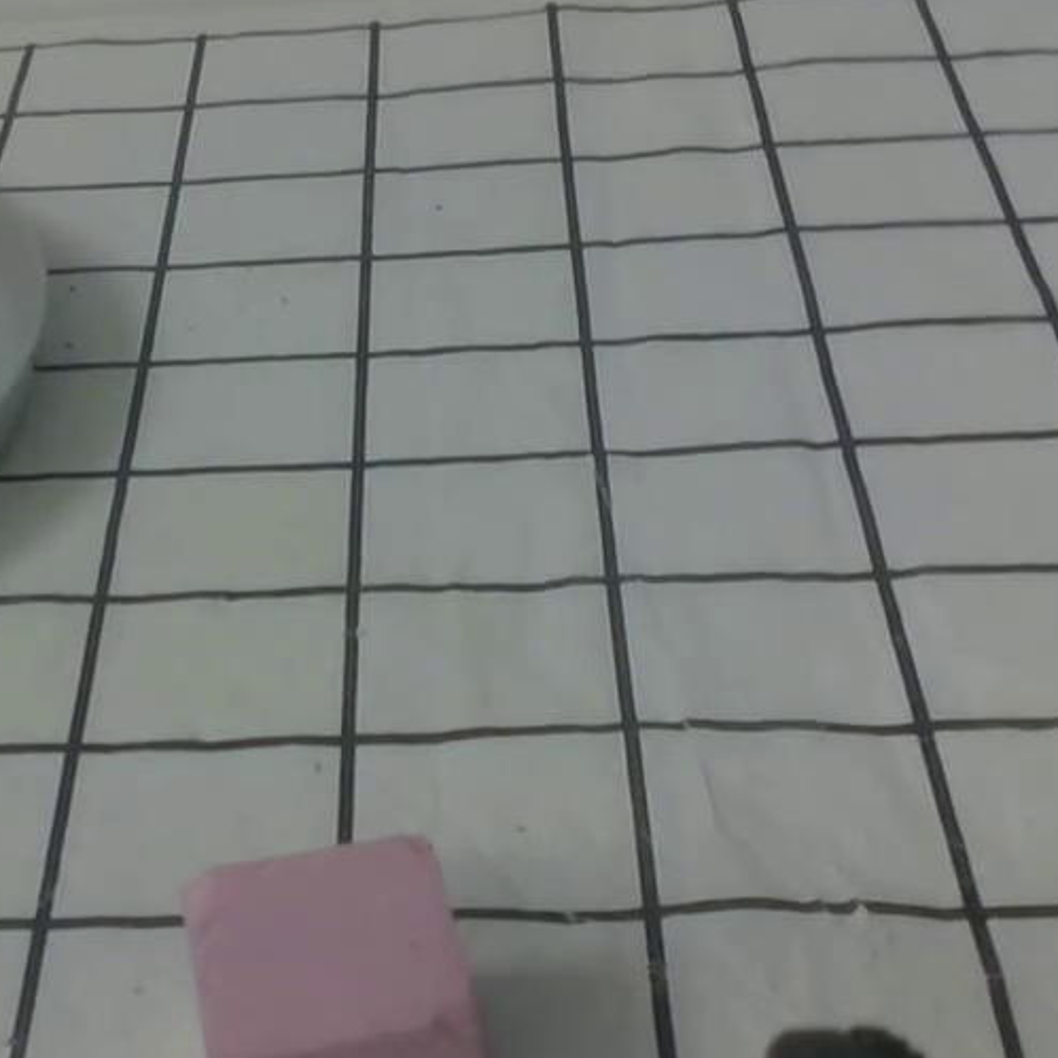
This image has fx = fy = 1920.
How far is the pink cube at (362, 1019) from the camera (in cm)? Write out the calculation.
Physical size: about 3.3 cm
Edges: (207, 1047), (472, 1000)
Size in pixels = sqrt((472 - 207)^2 + (1047 - 1000)^2) = 269 px
Depth = focal length * physical size / size in pixels = 1920 * 3.3 / 269 = 23.6 cm
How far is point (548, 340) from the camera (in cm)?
40.9
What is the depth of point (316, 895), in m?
0.253
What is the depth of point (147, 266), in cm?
44.6
